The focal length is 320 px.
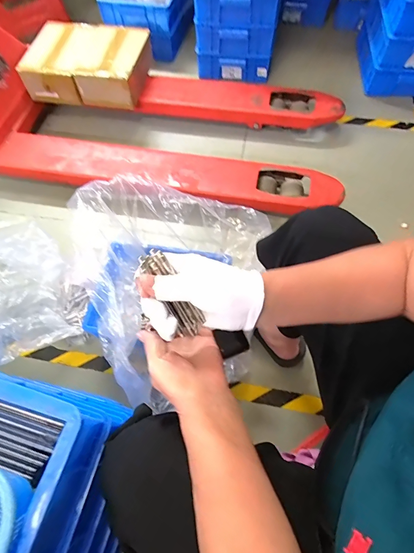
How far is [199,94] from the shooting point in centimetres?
113.3

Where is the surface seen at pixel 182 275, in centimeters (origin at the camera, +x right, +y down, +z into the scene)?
(-2.5, -0.1, 31.8)

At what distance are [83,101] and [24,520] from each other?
1.24 meters

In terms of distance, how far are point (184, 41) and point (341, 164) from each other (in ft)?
2.68

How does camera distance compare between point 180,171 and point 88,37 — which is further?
point 88,37

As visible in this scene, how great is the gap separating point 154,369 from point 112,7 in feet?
4.79

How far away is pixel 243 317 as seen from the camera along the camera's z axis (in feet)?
1.05

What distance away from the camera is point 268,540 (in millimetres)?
269

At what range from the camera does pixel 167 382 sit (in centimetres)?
33.3

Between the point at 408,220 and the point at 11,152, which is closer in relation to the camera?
the point at 11,152

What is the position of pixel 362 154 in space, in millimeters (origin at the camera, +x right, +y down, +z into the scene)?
(575, -450, 1182)

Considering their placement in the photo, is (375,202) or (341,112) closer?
(341,112)

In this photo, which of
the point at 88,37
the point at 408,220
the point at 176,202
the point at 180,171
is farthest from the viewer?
the point at 408,220

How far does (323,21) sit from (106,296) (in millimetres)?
1575

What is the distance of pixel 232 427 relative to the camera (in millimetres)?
313

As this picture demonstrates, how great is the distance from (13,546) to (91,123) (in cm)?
133.3

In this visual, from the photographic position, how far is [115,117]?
1255 mm

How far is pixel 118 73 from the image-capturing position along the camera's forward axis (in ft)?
3.44

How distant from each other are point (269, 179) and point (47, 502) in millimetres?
950

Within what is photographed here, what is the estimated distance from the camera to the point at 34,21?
1.30 m

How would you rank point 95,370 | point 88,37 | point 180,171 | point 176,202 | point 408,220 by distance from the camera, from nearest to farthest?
point 176,202 < point 95,370 < point 180,171 < point 88,37 < point 408,220

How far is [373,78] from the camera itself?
1.23m

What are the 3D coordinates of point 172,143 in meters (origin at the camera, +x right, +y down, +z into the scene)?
(-0.132, -0.503, 1.212)
